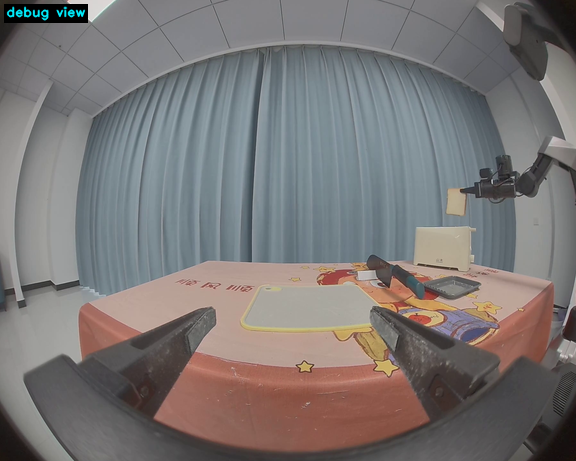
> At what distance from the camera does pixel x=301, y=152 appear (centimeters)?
120.1 cm
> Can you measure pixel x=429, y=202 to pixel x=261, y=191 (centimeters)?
138.4 cm
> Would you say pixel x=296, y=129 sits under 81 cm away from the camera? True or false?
False
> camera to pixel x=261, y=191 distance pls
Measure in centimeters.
118.7 cm
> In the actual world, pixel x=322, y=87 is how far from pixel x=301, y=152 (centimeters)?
69.6 cm
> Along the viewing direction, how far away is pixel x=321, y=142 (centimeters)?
118.3 cm
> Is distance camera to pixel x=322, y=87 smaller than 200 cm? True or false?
True
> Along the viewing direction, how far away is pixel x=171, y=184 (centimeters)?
127.0 cm
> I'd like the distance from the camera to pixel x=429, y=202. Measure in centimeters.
111.6 cm
